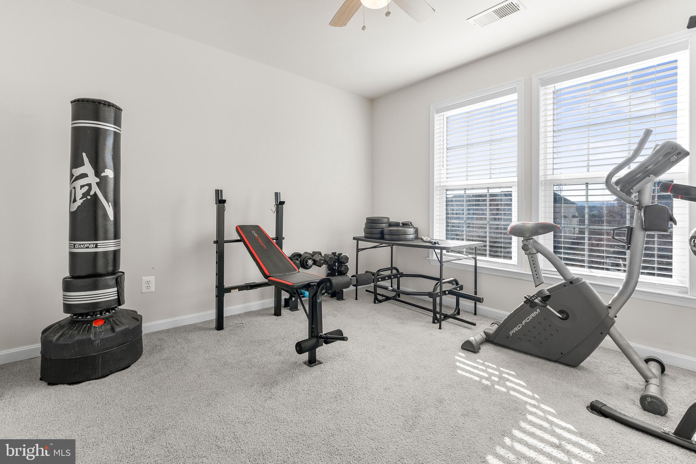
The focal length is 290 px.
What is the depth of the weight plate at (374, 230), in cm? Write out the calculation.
Edges: (363, 229), (383, 231)
Actual size: about 22.3 cm
Size in the image = sqrt((383 - 363)^2 + (231 - 229)^2) = 20 px
Distance from the camera = focal length * actual size / size in the image = 290 * 22.3 / 20 = 323.4 cm
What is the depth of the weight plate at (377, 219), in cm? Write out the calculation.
Edges: (365, 220), (389, 220)
Actual size: about 26.2 cm
Size in the image = 389 - 365 = 24 px
Distance from the camera = focal length * actual size / size in the image = 290 * 26.2 / 24 = 316.6 cm
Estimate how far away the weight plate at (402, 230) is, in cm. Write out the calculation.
Edges: (383, 231), (417, 230)
Actual size: about 35.6 cm
Size in the image = sqrt((417 - 383)^2 + (231 - 230)^2) = 34 px
Distance from the camera = focal length * actual size / size in the image = 290 * 35.6 / 34 = 303.6 cm
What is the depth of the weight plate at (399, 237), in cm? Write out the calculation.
Edges: (383, 237), (415, 237)
Actual size: about 34.5 cm
Size in the image = 415 - 383 = 32 px
Distance from the camera = focal length * actual size / size in the image = 290 * 34.5 / 32 = 312.7 cm
